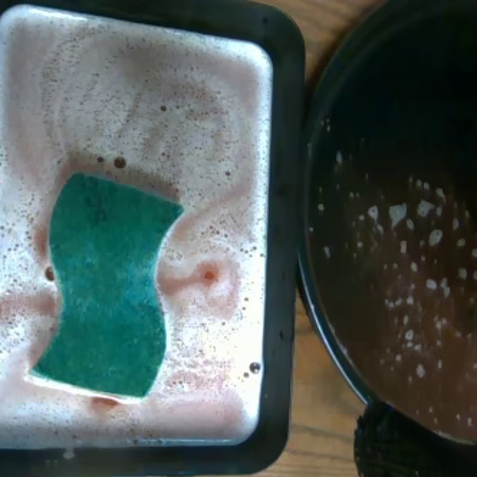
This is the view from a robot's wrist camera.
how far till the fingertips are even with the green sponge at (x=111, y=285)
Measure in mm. About 163 mm.
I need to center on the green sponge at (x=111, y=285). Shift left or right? Easy: left.
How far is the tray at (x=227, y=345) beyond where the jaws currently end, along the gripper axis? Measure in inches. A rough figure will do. Close to 7 in.
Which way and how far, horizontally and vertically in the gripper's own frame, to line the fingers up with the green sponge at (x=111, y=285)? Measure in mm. You'd move 34 mm left and 59 mm down.
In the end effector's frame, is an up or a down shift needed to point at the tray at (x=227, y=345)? Shift down.
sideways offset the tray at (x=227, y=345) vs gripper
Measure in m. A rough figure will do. For the tray at (x=227, y=345): 0.04 m right.
